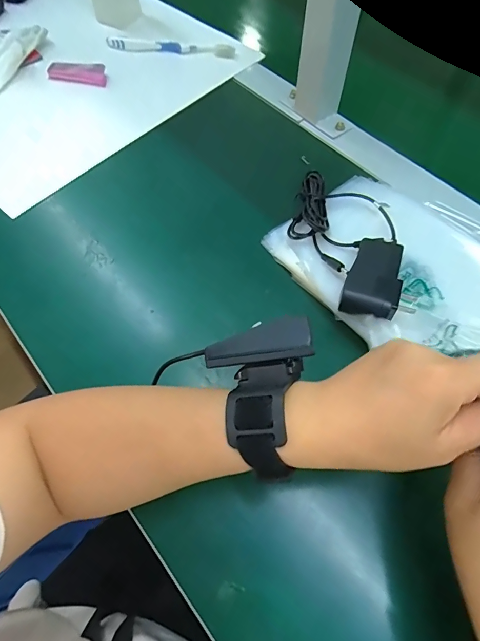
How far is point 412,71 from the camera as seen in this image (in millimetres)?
716

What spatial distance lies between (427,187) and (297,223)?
0.159 metres

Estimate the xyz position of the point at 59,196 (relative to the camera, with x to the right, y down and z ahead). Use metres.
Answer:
(-0.205, -0.140, 0.430)

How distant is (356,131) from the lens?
0.472 m

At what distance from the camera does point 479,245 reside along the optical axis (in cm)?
37.5

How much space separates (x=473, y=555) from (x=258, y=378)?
14.4cm

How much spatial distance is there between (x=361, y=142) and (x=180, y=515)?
447mm

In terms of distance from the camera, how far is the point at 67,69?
1.712 ft

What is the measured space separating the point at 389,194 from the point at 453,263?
0.104 m

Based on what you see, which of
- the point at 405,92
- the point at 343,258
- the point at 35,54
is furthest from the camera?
the point at 405,92

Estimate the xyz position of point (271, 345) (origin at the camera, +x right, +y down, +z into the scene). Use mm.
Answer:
(20, 16, 242)

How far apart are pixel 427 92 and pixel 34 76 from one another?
0.685 meters

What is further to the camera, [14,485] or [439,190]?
[439,190]

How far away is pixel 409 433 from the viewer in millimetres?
181

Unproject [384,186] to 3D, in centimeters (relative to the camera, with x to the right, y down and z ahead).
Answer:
(15.8, -14.6, 41.4)

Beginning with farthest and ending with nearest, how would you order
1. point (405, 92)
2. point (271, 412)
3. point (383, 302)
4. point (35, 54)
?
1. point (405, 92)
2. point (35, 54)
3. point (383, 302)
4. point (271, 412)

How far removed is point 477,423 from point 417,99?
0.760 meters

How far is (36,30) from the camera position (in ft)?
1.800

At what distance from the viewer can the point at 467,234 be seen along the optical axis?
15.11 inches

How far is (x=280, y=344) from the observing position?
240mm

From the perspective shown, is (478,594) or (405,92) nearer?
(478,594)

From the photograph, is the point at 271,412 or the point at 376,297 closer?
the point at 271,412

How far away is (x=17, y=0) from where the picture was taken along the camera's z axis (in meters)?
0.621
